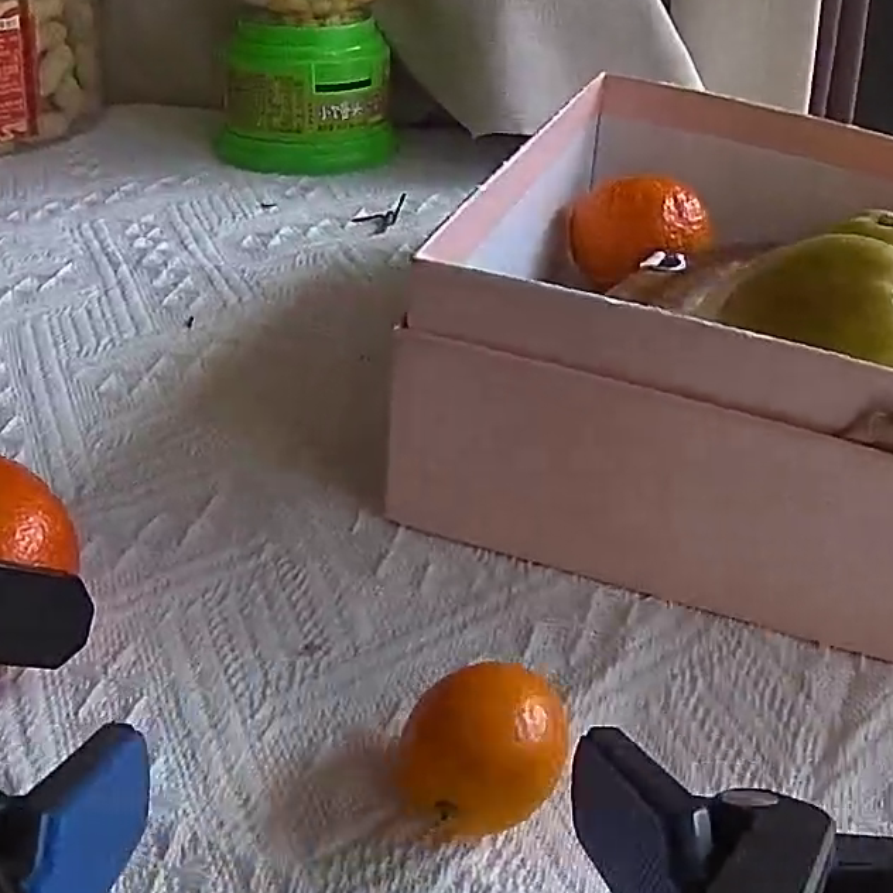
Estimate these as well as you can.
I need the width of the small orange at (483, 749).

Approximately 3.2 centimeters.

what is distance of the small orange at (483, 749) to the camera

Approximately 16.9 centimeters.

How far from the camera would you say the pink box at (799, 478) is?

Approximately 20.1 centimeters.

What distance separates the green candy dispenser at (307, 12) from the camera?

Approximately 42.8 centimeters.

